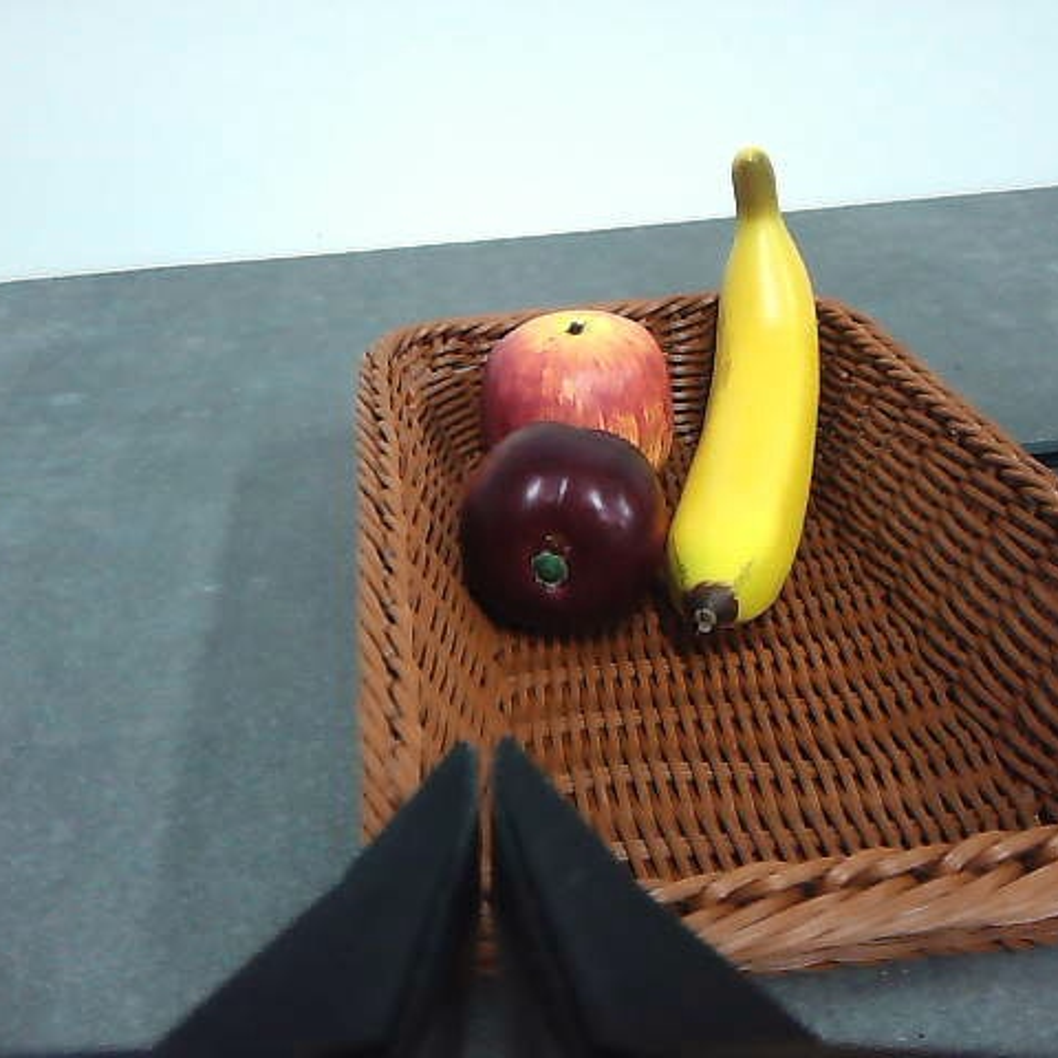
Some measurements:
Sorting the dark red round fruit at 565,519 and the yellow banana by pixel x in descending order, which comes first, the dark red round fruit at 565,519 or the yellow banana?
The yellow banana
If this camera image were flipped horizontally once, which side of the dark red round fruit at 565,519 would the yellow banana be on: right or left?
Left
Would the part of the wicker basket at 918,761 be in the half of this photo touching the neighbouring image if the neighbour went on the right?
Yes
